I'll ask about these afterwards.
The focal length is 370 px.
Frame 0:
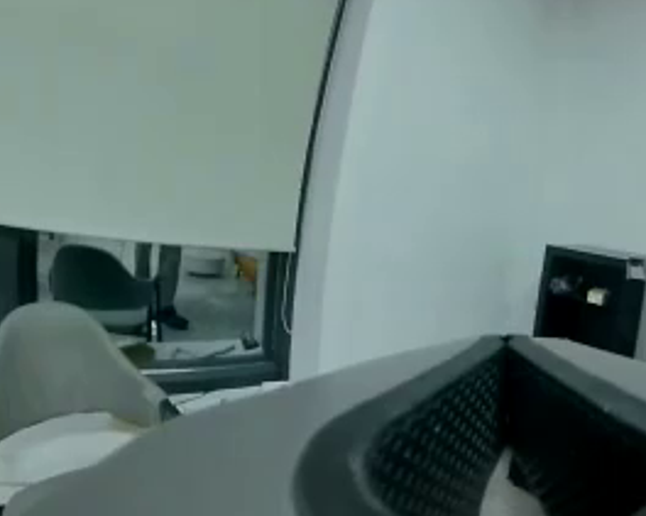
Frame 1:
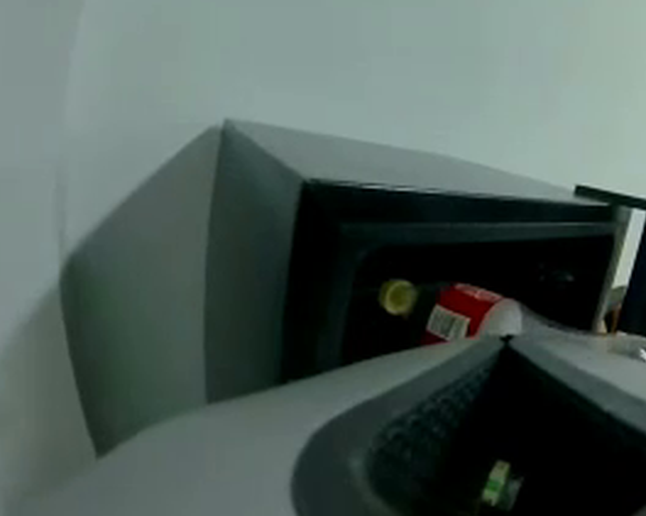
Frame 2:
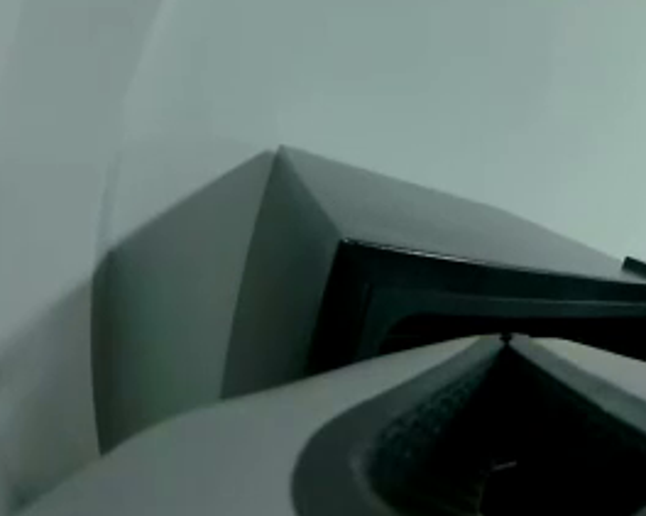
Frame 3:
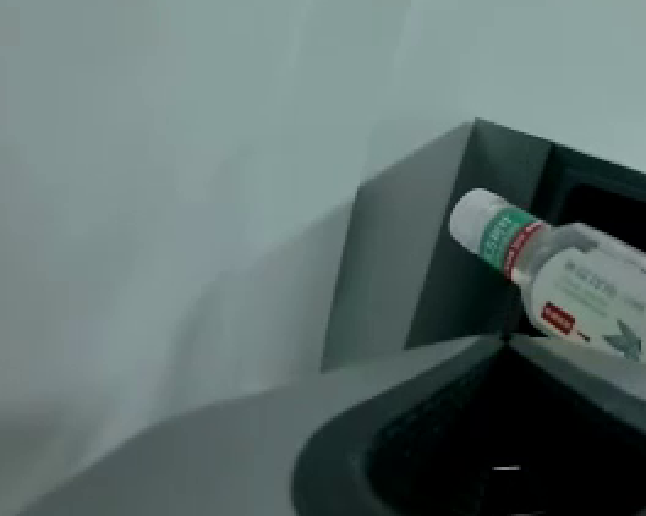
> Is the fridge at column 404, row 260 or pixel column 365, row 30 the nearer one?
Pixel column 365, row 30
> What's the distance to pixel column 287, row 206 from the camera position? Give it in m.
About 0.66 m
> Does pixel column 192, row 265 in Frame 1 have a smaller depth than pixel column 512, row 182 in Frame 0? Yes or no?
Yes
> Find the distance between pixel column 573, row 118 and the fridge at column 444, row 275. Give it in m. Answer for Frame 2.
About 0.58 m
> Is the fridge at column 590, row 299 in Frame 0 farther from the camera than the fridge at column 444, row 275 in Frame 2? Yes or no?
Yes
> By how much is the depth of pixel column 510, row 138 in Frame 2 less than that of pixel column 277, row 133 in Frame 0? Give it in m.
0.68 m
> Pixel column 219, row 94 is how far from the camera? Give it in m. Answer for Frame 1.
About 0.46 m
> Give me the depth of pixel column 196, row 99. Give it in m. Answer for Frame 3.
About 0.50 m
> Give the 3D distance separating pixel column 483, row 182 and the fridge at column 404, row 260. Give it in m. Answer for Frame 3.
About 0.30 m
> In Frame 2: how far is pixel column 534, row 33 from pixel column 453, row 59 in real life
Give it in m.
About 0.17 m
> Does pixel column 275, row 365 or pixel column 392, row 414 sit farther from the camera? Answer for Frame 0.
Pixel column 275, row 365
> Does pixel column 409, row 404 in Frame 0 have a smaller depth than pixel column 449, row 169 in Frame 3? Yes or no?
Yes
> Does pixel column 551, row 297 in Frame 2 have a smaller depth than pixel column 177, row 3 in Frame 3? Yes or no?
Yes
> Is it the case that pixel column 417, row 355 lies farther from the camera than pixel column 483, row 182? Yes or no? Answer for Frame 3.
No
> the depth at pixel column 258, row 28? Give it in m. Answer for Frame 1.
About 0.44 m
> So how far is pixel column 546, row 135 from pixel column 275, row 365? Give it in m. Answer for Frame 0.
About 1.57 m
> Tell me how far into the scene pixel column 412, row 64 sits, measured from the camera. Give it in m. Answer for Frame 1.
About 0.52 m
